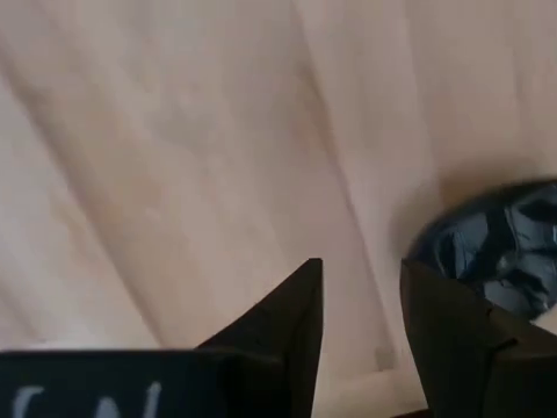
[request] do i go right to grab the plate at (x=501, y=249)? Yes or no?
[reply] yes
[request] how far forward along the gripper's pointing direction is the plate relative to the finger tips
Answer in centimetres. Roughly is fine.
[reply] Approx. 7 centimetres.
